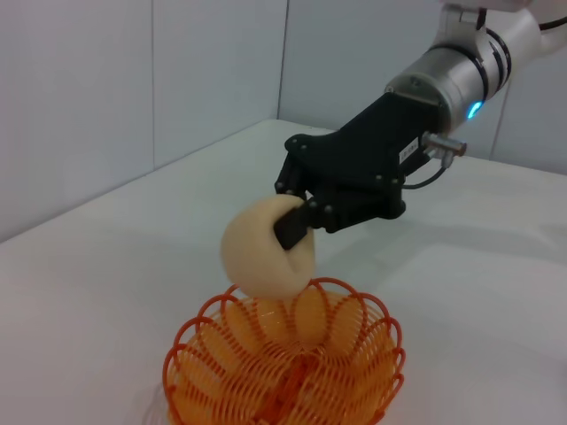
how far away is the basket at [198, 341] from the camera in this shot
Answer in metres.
0.389 metres
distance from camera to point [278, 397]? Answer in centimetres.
37.4 centimetres
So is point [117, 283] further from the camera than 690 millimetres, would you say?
no
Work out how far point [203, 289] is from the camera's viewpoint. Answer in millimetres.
485 millimetres
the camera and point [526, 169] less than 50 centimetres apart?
no
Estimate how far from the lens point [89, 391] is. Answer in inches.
14.5 inches
